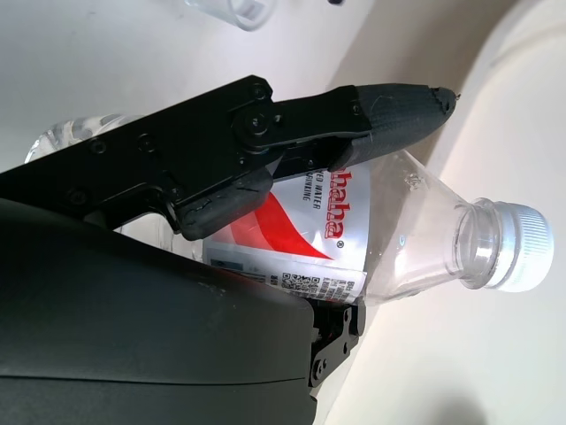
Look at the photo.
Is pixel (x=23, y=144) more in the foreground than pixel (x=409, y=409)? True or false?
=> true
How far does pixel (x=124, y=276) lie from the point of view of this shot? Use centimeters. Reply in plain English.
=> In this image, the depth of pixel (x=124, y=276) is roughly 5.6 cm.
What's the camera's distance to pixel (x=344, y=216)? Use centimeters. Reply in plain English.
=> Seen from the camera, pixel (x=344, y=216) lies at a depth of 10.4 cm.
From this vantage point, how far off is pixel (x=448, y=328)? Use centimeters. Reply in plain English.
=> The range from the camera to pixel (x=448, y=328) is 73.2 cm.
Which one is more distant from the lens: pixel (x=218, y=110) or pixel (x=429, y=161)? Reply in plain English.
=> Of pixel (x=218, y=110) and pixel (x=429, y=161), the one farther from the camera is pixel (x=429, y=161).
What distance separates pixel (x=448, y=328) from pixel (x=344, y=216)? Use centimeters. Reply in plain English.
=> A straight line from pixel (x=448, y=328) to pixel (x=344, y=216) would be 74.5 cm long.
